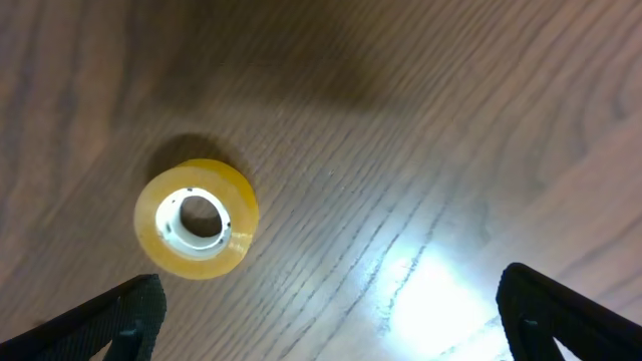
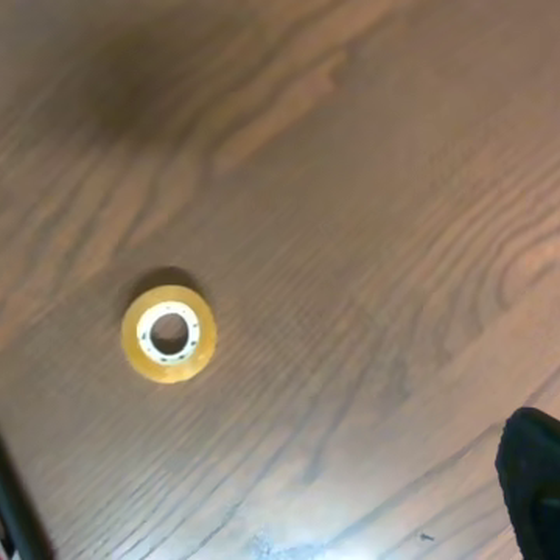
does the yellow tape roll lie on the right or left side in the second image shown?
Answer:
left
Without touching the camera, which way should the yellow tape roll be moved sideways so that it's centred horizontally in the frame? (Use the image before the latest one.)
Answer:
right
